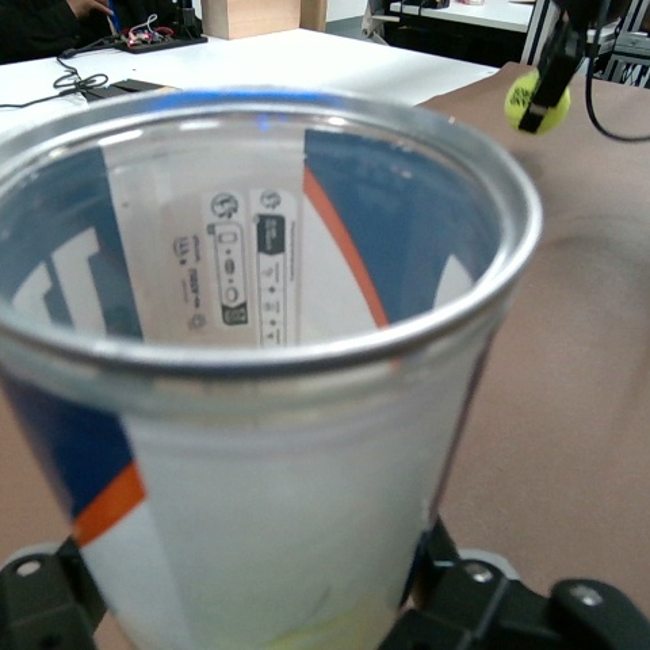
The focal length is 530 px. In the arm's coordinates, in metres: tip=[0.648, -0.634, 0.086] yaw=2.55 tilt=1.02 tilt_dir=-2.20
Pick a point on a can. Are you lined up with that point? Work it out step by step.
Can: pixel (259, 405)
Where the gripper would land, going straight down: (271, 646)
Offset right in the picture ≈ 0.001 m
Offset up in the picture ≈ -0.044 m (measured parallel to the ground, though from here the point appears above the landing spot)
Picture right, in the arm's axes = (cos(yaw), sin(yaw)) = (cos(2.55), sin(2.55)) = (-0.830, 0.558)
Picture up, in the arm's axes = (-sin(yaw), cos(yaw)) = (-0.558, -0.830)
Move = offset right × picture right + offset up × picture up = 0.001 × (-0.830, 0.558) + (-0.044) × (-0.558, -0.830) = (0.024, 0.037) m
Goal = tip + move = (0.648, -0.634) + (0.024, 0.037) = (0.672, -0.597) m
Length of the move = √(0.024² + 0.037²) = 0.044 m
Lined up (within 0.02 m)? 0.044 ≥ 0.02, so no
